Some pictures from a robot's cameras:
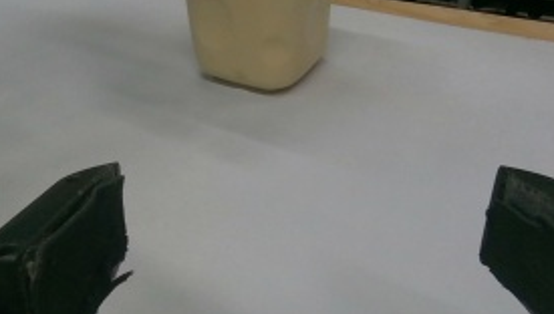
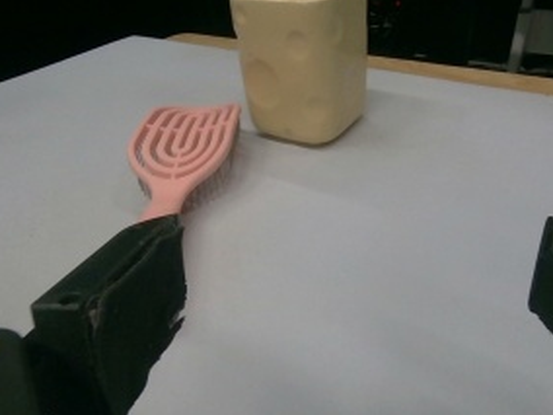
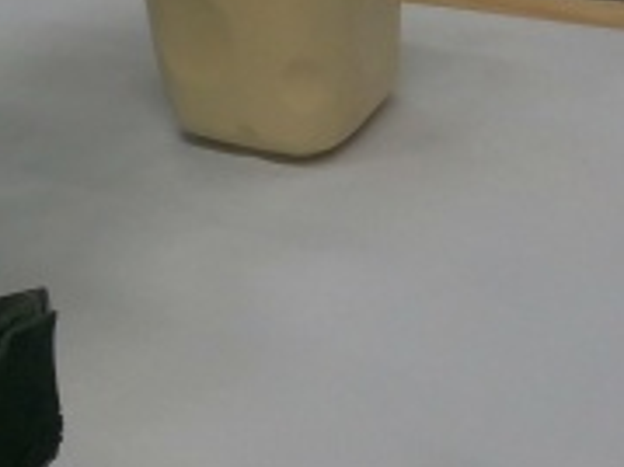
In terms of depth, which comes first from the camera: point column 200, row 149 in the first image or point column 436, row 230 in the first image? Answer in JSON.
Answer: {"value": "point column 436, row 230 in the first image"}
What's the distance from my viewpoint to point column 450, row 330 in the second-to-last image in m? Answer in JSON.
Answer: {"value_m": 0.189}
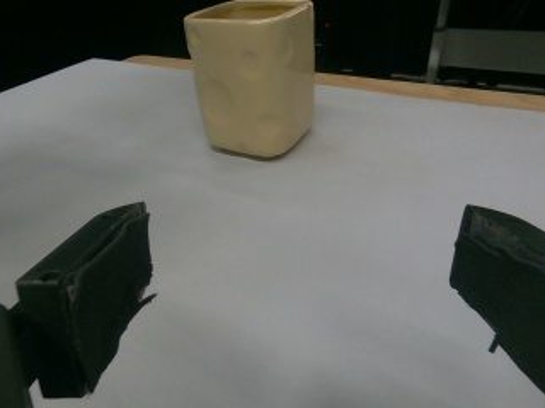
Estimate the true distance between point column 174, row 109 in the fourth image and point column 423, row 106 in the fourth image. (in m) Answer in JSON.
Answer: {"value_m": 0.268}
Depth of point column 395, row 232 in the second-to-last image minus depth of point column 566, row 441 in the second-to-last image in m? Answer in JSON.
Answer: {"value_m": 0.077}
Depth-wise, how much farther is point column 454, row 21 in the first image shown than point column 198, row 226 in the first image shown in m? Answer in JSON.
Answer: {"value_m": 0.229}
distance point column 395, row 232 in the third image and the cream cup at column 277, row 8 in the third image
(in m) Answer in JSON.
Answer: {"value_m": 0.086}
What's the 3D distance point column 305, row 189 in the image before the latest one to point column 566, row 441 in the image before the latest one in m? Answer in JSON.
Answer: {"value_m": 0.140}
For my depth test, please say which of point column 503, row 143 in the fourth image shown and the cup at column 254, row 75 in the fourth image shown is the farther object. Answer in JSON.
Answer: {"value": "point column 503, row 143 in the fourth image shown"}
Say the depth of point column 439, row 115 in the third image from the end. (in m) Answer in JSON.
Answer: {"value_m": 0.361}
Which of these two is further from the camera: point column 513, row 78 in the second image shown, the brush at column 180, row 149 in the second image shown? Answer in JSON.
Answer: {"value": "point column 513, row 78 in the second image shown"}
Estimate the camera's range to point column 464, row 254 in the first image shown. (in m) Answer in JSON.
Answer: {"value_m": 0.196}
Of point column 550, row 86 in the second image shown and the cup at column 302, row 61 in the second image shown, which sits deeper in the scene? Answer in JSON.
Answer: {"value": "point column 550, row 86 in the second image shown"}
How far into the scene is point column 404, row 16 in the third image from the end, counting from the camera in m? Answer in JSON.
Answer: {"value_m": 1.705}
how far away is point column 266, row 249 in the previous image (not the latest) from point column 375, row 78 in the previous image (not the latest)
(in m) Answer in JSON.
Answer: {"value_m": 0.095}
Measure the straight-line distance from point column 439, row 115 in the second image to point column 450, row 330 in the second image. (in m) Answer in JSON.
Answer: {"value_m": 0.229}
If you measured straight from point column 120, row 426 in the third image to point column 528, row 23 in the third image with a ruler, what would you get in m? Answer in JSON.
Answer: {"value_m": 0.312}
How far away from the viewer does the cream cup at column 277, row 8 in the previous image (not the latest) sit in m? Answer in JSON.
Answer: {"value_m": 0.263}
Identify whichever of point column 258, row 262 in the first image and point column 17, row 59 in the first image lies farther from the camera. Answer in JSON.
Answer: {"value": "point column 17, row 59 in the first image"}
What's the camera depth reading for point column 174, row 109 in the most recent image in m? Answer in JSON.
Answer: {"value_m": 0.419}
